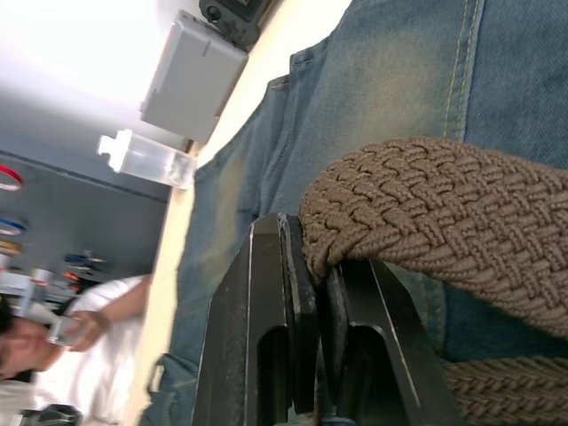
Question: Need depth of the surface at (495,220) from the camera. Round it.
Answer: approx. 6 centimetres

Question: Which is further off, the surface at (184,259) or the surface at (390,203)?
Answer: the surface at (184,259)

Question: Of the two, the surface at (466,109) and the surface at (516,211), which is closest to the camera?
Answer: the surface at (516,211)

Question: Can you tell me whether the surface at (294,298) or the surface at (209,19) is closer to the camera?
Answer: the surface at (294,298)

